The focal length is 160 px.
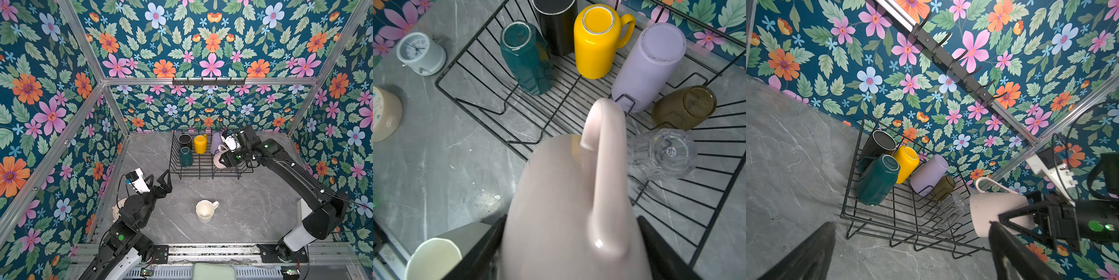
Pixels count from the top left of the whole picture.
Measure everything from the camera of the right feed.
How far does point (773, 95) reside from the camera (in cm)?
42.7

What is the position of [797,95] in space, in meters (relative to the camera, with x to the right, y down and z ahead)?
(-0.484, -0.151, 0.500)

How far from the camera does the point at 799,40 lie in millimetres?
431

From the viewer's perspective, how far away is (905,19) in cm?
46.0

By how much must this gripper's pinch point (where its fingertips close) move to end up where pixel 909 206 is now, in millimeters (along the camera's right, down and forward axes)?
(-64, 151, 408)

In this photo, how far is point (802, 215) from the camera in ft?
0.933

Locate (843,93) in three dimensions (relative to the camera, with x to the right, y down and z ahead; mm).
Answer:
(-331, -161, 542)

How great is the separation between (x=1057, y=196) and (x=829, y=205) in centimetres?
46.2

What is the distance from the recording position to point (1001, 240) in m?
0.092

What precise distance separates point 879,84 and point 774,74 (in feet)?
1.123

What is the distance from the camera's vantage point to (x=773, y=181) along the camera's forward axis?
285 millimetres

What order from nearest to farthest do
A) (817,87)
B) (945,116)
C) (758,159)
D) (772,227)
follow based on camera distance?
(772,227) < (758,159) < (817,87) < (945,116)

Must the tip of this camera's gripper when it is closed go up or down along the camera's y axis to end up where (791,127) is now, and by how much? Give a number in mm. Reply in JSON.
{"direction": "up", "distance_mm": 87}

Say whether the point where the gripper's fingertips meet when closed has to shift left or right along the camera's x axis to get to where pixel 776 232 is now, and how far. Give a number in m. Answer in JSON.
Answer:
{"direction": "left", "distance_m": 0.264}

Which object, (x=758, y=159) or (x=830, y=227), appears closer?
(x=830, y=227)

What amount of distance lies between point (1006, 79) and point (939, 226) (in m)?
0.583

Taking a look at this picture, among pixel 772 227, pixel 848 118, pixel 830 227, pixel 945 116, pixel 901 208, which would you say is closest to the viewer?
pixel 830 227

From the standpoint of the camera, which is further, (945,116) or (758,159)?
(945,116)

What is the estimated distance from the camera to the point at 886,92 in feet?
1.913

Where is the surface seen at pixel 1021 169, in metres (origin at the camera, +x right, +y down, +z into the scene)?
(0.476, 0.150, 0.921)

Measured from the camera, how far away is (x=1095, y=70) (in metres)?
0.746

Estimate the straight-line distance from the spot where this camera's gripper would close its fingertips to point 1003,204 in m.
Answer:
0.282

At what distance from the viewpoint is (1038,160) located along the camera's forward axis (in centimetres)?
30.6

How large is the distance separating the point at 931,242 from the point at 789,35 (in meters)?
0.723

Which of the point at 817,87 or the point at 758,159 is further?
the point at 817,87

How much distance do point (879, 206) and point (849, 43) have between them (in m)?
0.481

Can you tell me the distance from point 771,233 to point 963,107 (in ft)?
2.247
